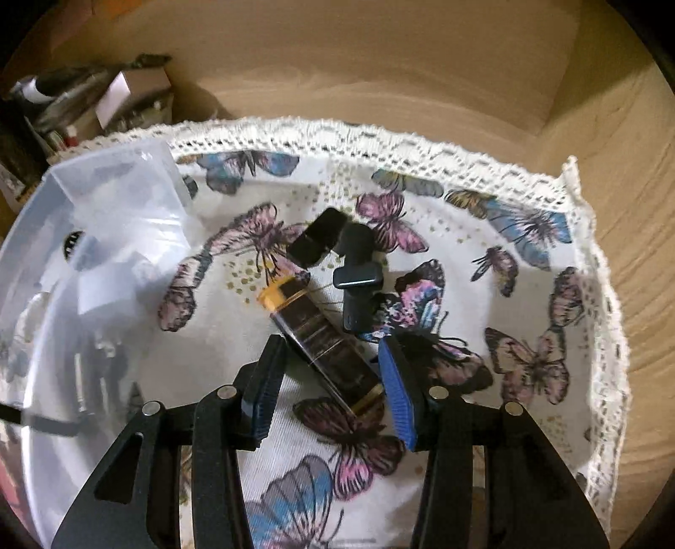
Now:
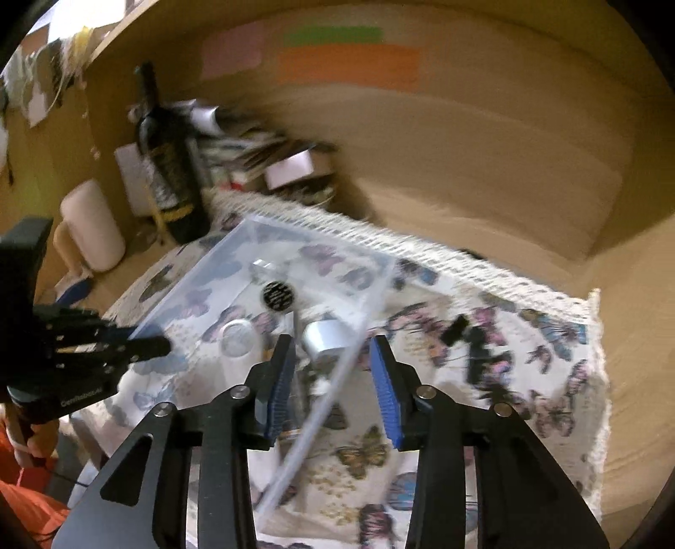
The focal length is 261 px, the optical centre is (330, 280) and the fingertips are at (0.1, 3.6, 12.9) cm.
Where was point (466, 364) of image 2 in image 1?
[344, 296]
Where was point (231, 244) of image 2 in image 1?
[40, 207]
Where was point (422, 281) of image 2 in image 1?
[272, 173]
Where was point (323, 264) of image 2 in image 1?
[144, 193]
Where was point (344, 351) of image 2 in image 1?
[114, 306]
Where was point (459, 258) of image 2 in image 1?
[329, 129]
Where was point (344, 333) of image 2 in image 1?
[117, 283]
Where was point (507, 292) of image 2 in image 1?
[423, 167]
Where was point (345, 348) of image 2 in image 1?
[116, 302]
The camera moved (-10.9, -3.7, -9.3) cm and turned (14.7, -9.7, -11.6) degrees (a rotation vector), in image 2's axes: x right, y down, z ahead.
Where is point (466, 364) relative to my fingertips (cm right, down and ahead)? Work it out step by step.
Same point in image 1: (344, 296)
Lens distortion: too large to triangulate
Estimated depth: about 22.2 cm
Right of the camera: about 13.4 cm
Down from the camera: about 8.3 cm
From the fingertips = (right, down, depth) - fingertips = (13.4, 8.3, 22.2) - (0.1, 3.6, 12.9) = (13.3, 4.7, 9.3) cm
Between the fingers? no
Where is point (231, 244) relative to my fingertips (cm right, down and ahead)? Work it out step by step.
Same point in image 1: (40, 207)
Lens distortion: too large to triangulate
Estimated depth: about 24.5 cm
Right of the camera: about -9.9 cm
Down from the camera: about -3.6 cm
From the fingertips = (right, down, depth) - fingertips = (-9.9, -3.6, 24.5) - (0.1, 3.6, 12.9) = (-10.0, -7.2, 11.6) cm
Between the fingers? no
